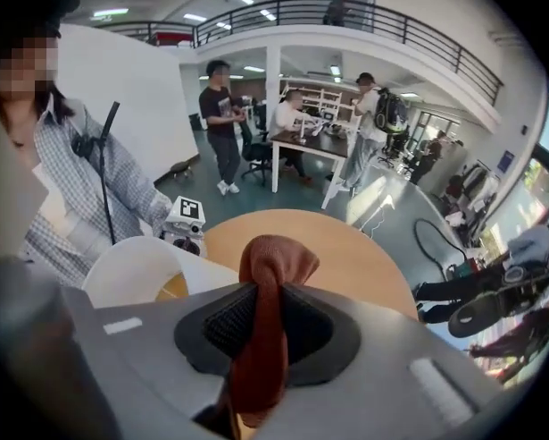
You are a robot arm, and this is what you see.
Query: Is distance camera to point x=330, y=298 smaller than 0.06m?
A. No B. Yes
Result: A
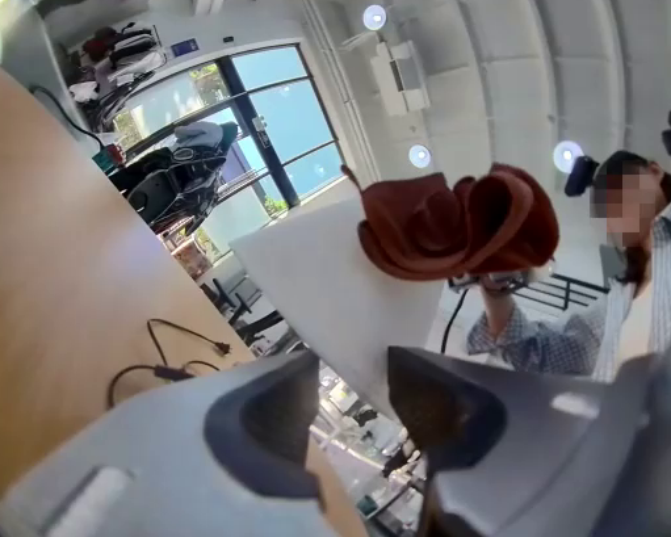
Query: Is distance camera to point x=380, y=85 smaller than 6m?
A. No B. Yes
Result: B
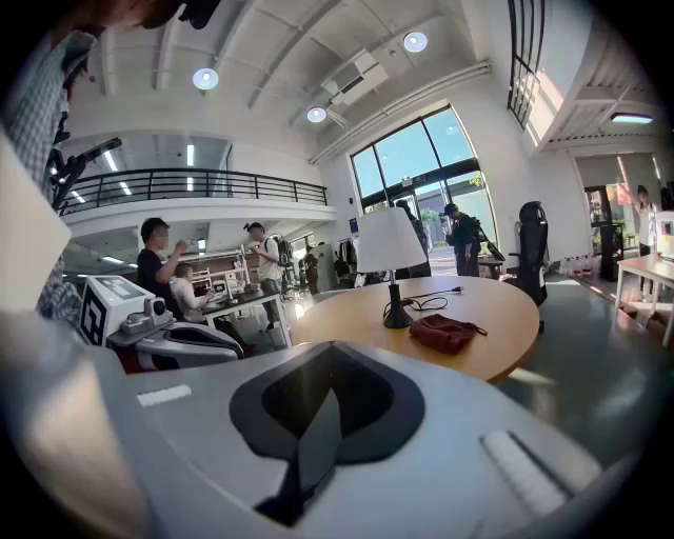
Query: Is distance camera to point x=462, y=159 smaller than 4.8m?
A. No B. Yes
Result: B
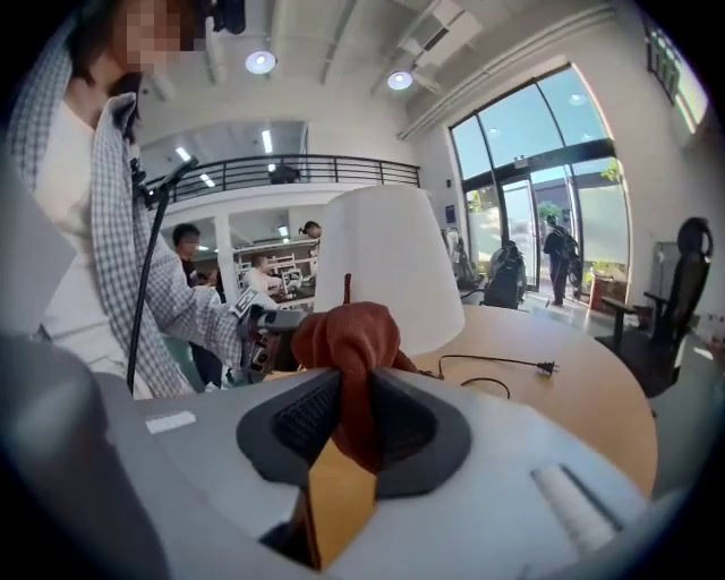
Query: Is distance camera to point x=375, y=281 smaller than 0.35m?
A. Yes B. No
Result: A
